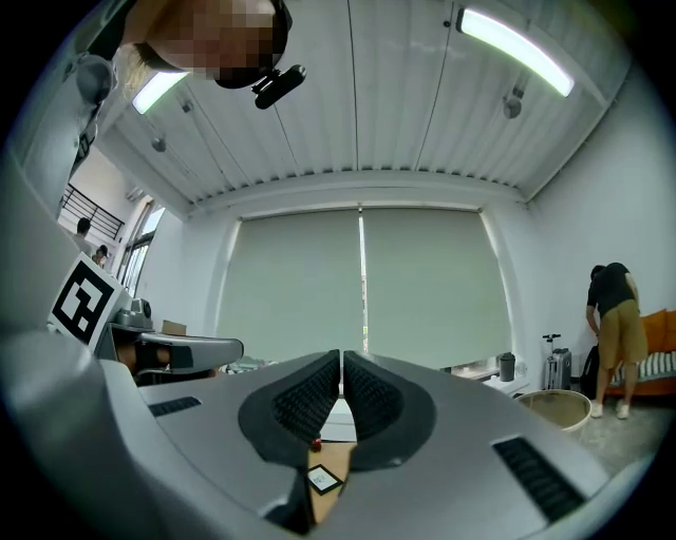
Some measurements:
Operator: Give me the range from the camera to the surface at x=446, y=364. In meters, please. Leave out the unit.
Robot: 1.321
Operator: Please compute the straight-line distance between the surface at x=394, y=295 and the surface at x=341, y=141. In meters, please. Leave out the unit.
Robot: 1.800
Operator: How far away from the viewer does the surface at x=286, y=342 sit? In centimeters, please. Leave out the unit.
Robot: 155.2
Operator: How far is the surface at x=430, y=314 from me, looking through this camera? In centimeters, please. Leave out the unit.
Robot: 150.8
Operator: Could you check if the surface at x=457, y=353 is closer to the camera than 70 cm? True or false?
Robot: False.
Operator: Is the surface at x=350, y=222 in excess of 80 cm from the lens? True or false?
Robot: True.
